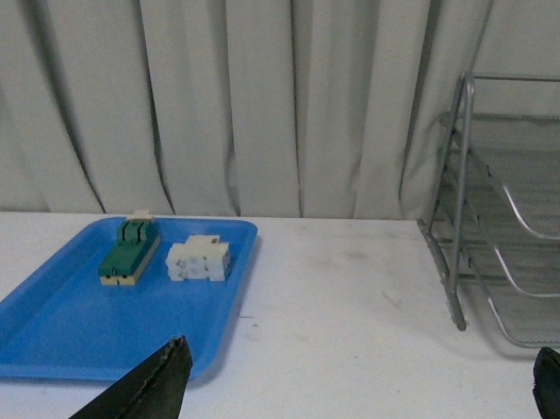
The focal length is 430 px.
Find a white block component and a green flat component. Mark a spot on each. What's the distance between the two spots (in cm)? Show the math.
White block component: pixel (197, 258), depth ≈ 56.7 cm
Green flat component: pixel (126, 256), depth ≈ 58.2 cm
Difference in the image plane ≈ 10.3 cm
Depth difference = 58.2 − 56.7 = 1.5 cm
Straight-line distance = √(difference in the image plane² + depth difference²) = √(10.3² + 1.5²) = 10.4 cm
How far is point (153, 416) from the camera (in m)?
0.083
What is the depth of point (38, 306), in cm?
53.2
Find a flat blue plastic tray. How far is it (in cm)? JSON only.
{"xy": [40, 333], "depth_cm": 49.5}
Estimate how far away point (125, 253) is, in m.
0.590
